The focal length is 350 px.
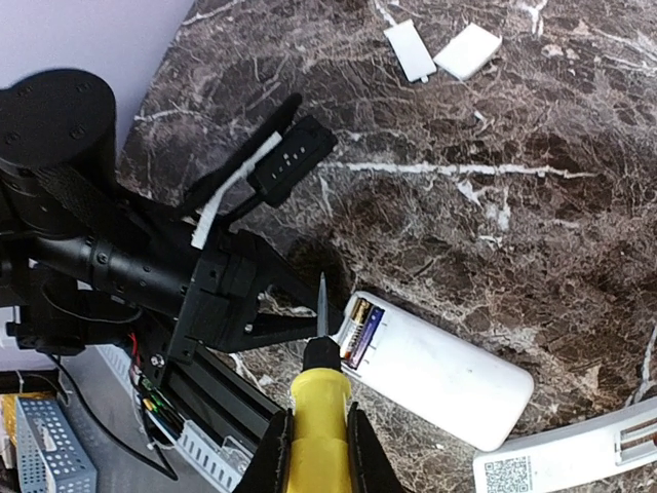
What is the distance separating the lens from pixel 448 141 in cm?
22.4

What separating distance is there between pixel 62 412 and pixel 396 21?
748 mm

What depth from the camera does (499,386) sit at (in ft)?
0.561

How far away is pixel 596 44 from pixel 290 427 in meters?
0.299

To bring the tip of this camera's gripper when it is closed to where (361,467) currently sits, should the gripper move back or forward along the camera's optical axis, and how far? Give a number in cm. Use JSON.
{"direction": "back", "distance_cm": 3.1}

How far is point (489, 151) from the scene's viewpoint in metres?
0.209

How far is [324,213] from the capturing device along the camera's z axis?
0.264 m

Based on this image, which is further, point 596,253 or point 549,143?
point 549,143

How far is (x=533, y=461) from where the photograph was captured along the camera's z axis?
15.0 cm

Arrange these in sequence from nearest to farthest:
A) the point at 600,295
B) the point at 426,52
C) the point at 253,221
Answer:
the point at 600,295 → the point at 426,52 → the point at 253,221

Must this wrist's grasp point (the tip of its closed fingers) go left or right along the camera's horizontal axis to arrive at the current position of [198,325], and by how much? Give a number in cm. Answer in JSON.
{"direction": "left", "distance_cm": 5.8}

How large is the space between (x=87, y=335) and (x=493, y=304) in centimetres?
36.9

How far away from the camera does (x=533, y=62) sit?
19.6cm

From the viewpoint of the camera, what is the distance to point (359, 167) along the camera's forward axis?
0.255m

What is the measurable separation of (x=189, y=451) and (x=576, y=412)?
340 mm

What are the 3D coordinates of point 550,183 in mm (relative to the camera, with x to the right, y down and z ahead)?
(146, -40, 186)

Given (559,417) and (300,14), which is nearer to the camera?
(559,417)

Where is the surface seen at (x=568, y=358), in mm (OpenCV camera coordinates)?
(150, 67, 168)

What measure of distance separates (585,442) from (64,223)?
0.290m

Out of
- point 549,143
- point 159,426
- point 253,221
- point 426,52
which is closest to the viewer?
point 549,143

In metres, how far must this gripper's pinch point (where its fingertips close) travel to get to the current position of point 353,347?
0.130

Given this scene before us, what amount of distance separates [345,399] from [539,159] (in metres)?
0.193

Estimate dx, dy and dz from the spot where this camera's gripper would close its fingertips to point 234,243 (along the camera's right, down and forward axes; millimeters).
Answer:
(-44, -54, 86)

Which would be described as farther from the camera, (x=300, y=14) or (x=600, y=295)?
(x=300, y=14)

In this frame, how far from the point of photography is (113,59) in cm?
41.9

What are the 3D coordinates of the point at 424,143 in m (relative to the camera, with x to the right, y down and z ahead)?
(0.074, -0.073, 0.232)

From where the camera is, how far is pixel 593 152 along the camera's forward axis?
0.172m
